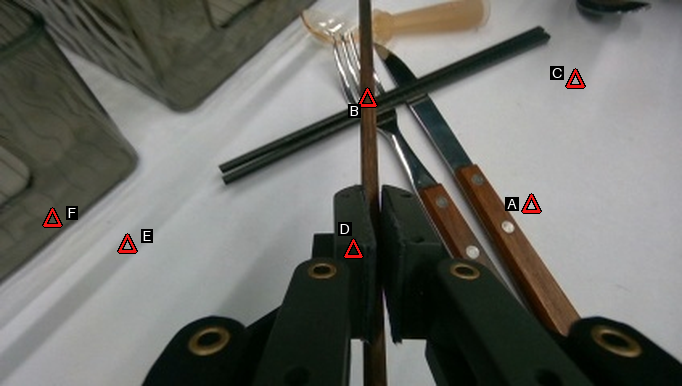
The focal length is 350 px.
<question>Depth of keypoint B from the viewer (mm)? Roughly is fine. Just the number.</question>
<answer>104</answer>
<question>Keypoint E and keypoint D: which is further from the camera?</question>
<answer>keypoint E</answer>
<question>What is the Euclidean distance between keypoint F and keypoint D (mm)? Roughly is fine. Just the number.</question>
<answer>140</answer>
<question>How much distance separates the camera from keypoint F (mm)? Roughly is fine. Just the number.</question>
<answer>143</answer>
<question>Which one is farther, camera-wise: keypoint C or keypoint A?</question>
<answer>keypoint C</answer>
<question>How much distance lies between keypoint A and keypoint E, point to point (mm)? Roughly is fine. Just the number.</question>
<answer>195</answer>
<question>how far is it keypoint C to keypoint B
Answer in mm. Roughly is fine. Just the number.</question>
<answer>197</answer>
